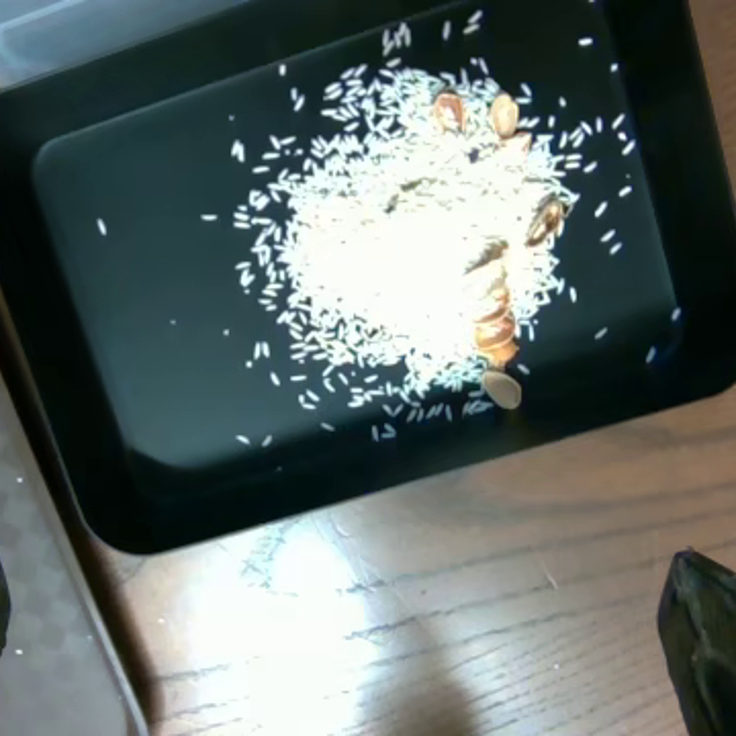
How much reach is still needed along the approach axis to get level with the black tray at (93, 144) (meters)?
0.225m
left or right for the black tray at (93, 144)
Left
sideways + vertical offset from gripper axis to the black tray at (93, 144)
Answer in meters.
Left: 0.101m, then up: 0.040m
